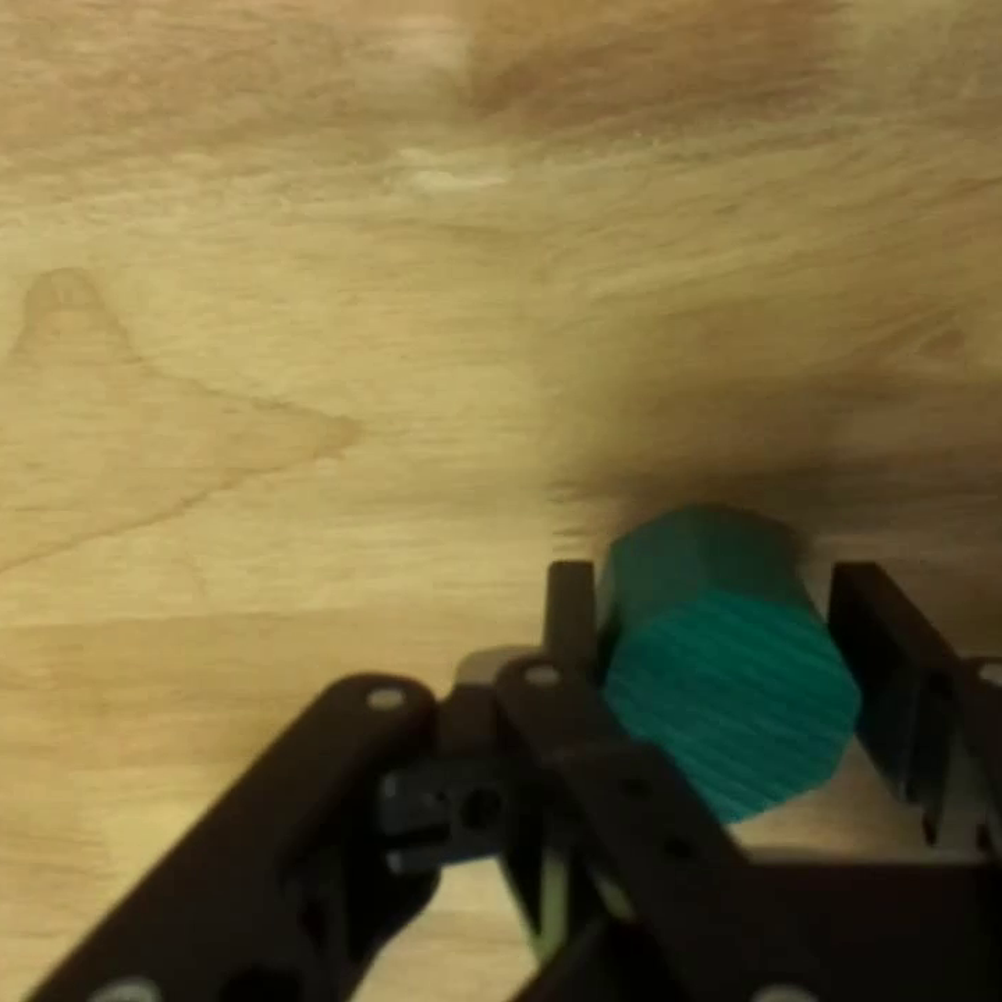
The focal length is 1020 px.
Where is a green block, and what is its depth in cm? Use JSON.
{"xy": [732, 702], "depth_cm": 14.5}
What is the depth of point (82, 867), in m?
0.236
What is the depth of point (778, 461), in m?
0.181
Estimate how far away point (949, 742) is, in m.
0.126
